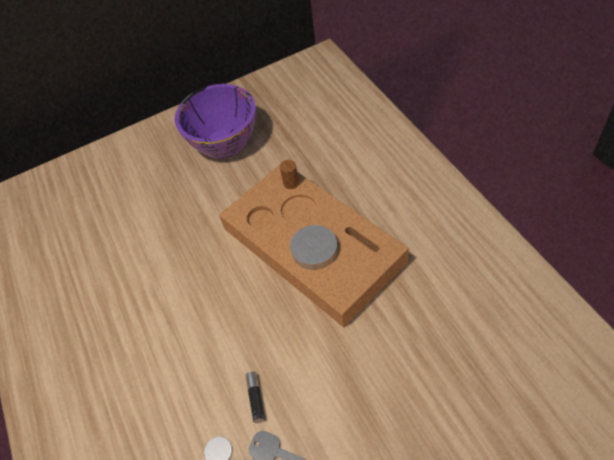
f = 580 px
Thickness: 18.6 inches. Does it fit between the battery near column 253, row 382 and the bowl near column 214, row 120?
nope
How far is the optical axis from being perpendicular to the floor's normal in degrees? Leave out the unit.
54
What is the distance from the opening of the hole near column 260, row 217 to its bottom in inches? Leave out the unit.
0.3
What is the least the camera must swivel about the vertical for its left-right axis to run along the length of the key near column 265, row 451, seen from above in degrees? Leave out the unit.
22
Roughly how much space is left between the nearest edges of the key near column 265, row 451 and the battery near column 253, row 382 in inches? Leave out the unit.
0.3
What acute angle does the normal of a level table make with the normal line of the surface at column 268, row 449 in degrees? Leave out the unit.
0
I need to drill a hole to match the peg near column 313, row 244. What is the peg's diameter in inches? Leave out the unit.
1.8
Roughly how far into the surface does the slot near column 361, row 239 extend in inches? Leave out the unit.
0.6
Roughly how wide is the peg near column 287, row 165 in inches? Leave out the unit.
0.7
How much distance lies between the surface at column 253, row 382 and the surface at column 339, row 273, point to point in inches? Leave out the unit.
5.0
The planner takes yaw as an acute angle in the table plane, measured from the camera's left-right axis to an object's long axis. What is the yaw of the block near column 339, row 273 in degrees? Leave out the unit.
45
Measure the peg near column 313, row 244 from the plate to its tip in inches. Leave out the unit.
0.4
